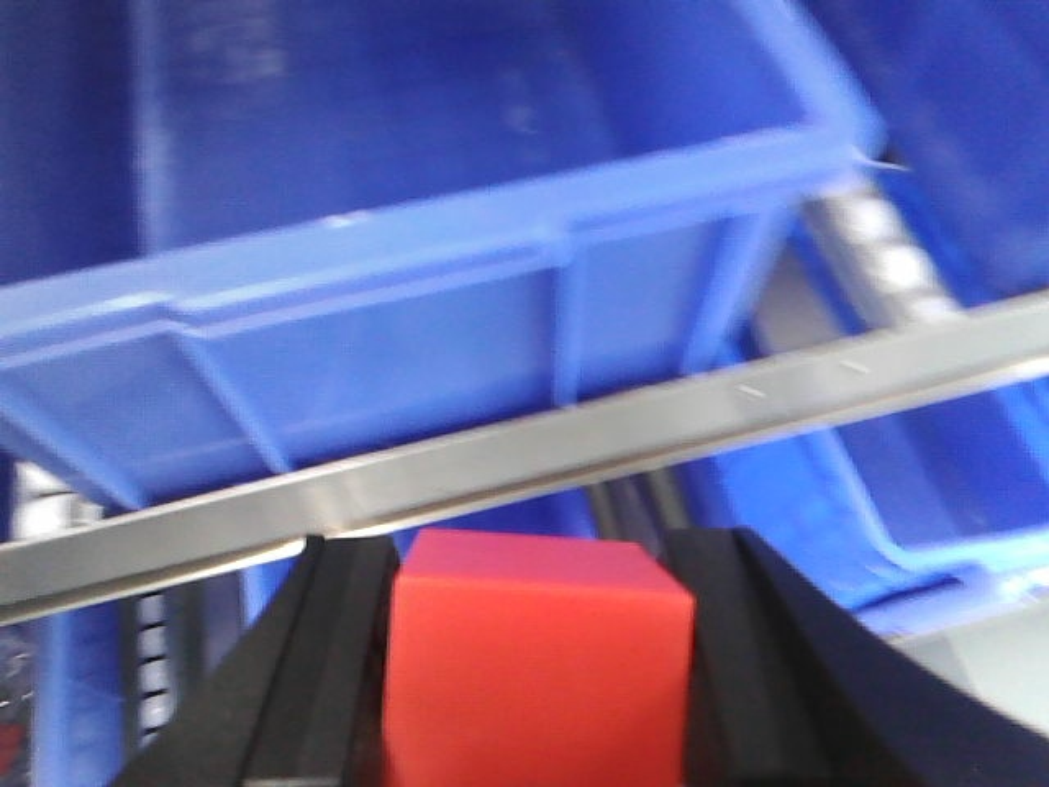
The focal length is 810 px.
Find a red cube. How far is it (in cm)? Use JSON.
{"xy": [541, 651], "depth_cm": 8.8}
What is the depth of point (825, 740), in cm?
7.4
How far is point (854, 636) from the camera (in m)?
0.09
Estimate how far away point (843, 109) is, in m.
0.28
